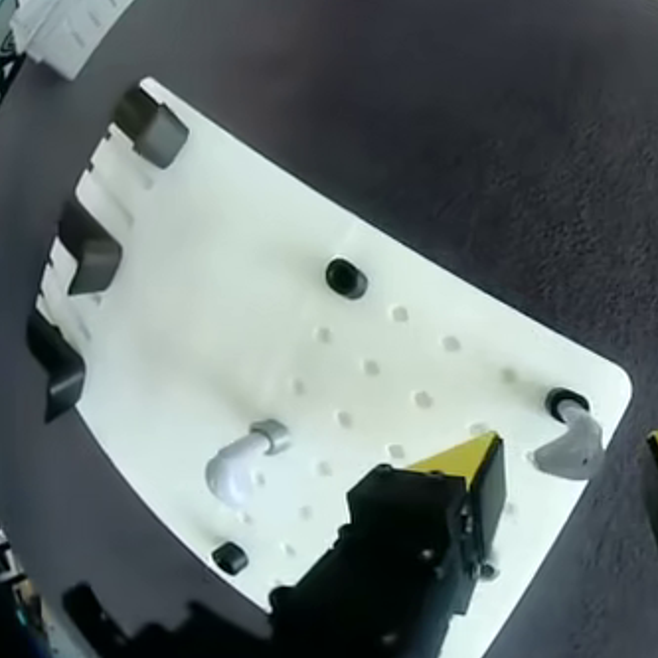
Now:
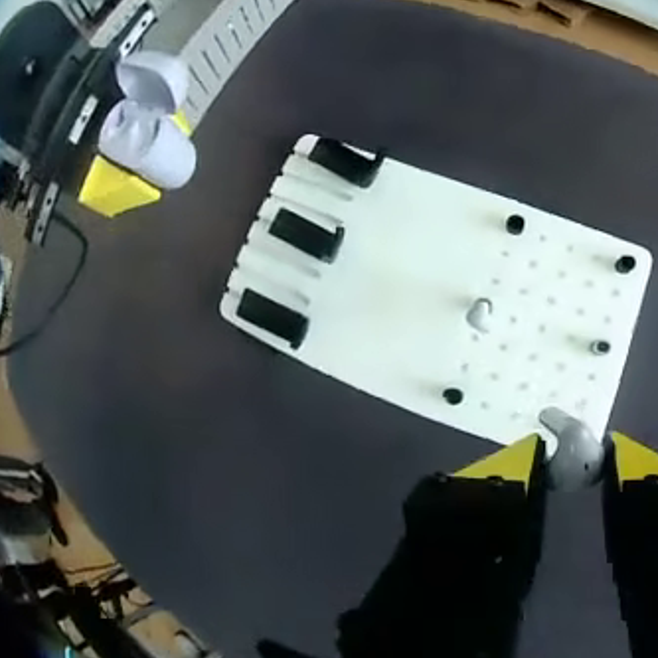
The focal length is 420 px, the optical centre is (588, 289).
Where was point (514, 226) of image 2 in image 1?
[345, 281]
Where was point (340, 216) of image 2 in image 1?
[133, 212]
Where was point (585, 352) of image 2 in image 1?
hidden
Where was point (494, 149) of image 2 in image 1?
[362, 114]
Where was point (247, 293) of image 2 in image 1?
[33, 325]
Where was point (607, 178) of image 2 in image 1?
[566, 195]
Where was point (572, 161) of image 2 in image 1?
[500, 150]
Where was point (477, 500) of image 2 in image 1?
on the gripper
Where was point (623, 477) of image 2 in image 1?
on the gripper
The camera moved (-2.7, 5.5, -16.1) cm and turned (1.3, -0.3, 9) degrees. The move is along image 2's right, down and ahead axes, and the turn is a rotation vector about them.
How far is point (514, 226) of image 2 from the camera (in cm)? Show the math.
In image 1: (345, 281)
Lens distortion: too large to triangulate
Depth by eye ≈ 27.9 cm
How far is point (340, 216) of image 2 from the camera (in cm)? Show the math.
In image 1: (133, 212)
Lens distortion: too large to triangulate
Depth by eye ≈ 25.9 cm
